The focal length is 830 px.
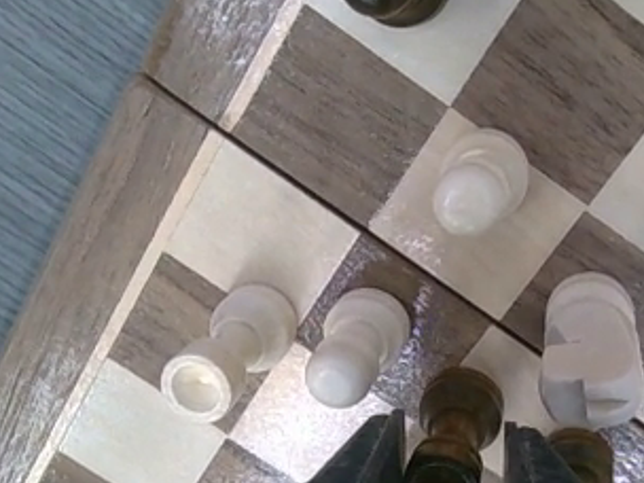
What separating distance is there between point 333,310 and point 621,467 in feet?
0.22

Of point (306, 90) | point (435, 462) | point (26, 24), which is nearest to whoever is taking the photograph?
point (435, 462)

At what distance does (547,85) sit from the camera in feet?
0.47

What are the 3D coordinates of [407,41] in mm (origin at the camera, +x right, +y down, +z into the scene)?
(15, -34, 148)

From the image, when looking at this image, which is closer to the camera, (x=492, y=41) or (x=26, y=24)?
(x=492, y=41)

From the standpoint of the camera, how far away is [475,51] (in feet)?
0.47

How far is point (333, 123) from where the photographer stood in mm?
156

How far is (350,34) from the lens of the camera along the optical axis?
15.0cm

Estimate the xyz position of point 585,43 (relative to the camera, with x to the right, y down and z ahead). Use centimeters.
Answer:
(4.5, -3.4, 13.9)

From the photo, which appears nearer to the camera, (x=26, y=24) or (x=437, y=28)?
(x=437, y=28)

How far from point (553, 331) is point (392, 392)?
0.04m

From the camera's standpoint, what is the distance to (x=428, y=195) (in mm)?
154

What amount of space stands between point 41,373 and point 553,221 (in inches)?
4.56

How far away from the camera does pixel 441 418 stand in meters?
0.15

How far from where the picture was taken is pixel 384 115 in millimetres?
152

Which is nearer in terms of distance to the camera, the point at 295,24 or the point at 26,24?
the point at 295,24

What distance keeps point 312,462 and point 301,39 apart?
87 millimetres

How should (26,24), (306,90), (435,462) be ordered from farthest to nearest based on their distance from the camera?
(26,24), (306,90), (435,462)

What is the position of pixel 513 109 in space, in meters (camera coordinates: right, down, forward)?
(0.034, -0.023, 0.146)

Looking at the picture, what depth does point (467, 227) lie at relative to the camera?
0.13 meters

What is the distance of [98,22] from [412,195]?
0.08 metres

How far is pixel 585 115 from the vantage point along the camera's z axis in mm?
142

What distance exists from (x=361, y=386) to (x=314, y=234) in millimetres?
35
